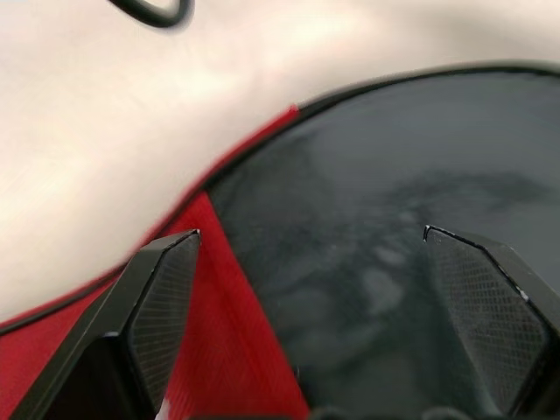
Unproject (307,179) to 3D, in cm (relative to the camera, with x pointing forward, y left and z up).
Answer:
(12.6, -1.2, 1.1)

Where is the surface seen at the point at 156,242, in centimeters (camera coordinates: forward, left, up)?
(8.9, 3.1, -0.9)

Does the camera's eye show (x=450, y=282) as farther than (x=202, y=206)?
No

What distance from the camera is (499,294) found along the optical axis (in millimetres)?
71

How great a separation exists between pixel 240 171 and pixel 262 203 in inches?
0.63

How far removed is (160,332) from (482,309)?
0.070m

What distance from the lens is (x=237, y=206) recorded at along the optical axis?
13.0cm

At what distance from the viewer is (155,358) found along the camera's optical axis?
0.226 ft

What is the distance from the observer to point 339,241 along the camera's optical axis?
0.384ft

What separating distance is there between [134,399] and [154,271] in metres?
0.024

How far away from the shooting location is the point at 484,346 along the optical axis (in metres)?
0.074

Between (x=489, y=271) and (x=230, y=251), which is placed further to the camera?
(x=230, y=251)

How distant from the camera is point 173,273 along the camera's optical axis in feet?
0.263

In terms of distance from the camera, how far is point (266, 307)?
0.107 meters

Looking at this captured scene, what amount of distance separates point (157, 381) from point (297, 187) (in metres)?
0.078

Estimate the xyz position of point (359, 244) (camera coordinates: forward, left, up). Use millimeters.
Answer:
(116, -28, -12)

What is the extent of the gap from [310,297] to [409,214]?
0.045 meters

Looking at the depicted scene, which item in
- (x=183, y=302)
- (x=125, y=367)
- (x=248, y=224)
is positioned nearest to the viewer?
(x=125, y=367)

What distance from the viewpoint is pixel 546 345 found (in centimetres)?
5.9

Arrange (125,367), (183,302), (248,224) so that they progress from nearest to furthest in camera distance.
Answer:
(125,367) < (183,302) < (248,224)

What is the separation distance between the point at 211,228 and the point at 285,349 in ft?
0.164

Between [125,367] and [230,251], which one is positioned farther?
[230,251]

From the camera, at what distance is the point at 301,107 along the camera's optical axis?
149 millimetres
